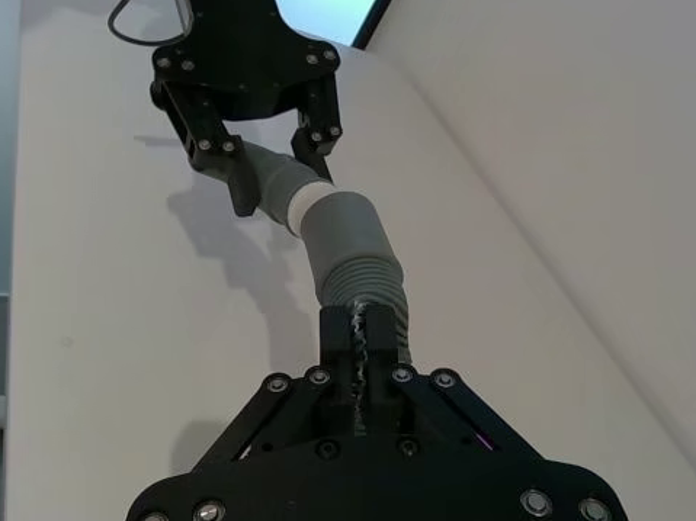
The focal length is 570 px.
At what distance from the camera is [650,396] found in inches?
21.45

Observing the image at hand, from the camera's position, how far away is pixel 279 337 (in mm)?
400

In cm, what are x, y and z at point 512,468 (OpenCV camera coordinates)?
(3.4, 4.3, 11.9)

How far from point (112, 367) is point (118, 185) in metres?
0.17

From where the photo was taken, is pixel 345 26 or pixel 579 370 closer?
pixel 579 370

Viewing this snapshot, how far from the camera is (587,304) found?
609 millimetres

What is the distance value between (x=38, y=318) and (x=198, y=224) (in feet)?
0.46

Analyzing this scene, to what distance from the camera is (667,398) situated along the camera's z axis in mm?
533

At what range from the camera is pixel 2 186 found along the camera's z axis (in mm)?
1145

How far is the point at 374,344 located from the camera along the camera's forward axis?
159 millimetres

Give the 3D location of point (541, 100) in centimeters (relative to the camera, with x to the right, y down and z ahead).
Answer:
(22.7, -18.9, 67.1)

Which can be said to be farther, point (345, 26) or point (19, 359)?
point (345, 26)

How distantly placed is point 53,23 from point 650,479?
2.251 feet

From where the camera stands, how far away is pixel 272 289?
0.43 m

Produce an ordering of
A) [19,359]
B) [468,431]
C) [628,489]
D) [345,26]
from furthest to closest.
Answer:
[345,26] > [628,489] > [19,359] > [468,431]

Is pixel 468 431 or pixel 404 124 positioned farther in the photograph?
pixel 404 124

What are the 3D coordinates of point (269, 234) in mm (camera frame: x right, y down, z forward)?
(-64, -22, 466)

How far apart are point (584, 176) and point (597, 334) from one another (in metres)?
0.17

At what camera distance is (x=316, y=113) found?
11.43 inches

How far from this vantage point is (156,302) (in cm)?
38.1

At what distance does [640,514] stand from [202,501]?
42.5cm

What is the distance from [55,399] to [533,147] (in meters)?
0.57

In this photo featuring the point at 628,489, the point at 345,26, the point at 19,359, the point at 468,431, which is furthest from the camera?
the point at 345,26
